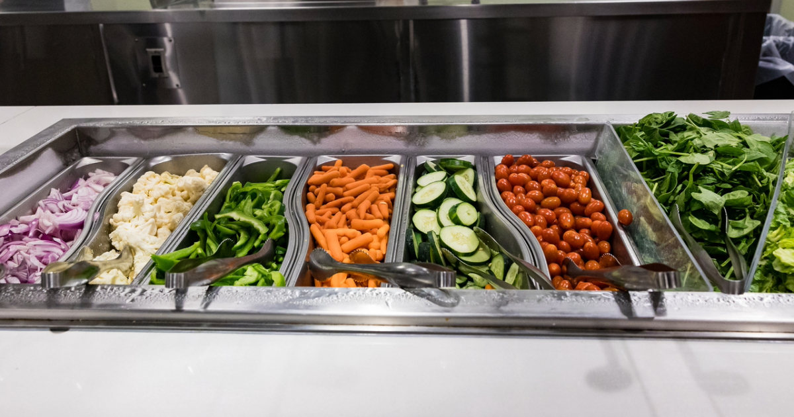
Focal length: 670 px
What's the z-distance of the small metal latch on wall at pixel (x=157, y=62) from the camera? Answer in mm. 2282 millimeters.
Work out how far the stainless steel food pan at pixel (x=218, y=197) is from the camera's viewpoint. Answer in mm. About 1153 millimeters.
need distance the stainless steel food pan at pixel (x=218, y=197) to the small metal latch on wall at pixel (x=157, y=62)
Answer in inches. Around 52.3 inches.
